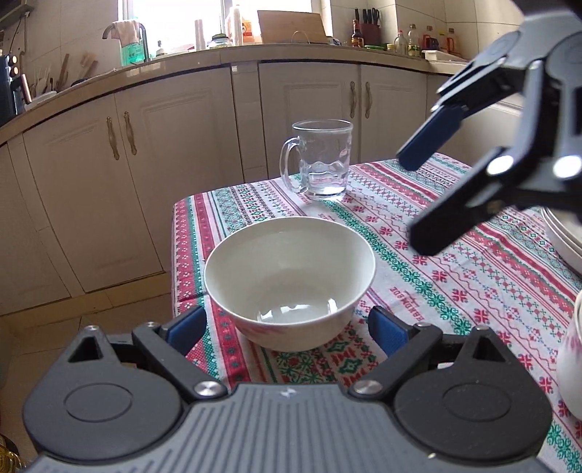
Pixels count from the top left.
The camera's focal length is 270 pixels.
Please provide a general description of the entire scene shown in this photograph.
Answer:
The photograph shows a kitchen in which a table covered with a colourful patterned cloth holds a white bowl, a clear glass mug and other white dishware partly visible at the right edge. Dark gripper parts with blue pads appear in the foreground and at the upper right. Behind the table are light-coloured cabinets with a countertop, a faucet, a cutting board and several bottles.
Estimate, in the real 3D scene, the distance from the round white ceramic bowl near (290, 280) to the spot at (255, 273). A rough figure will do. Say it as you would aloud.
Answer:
Three centimetres
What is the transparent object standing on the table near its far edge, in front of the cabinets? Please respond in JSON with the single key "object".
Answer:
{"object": "clear glass mug"}
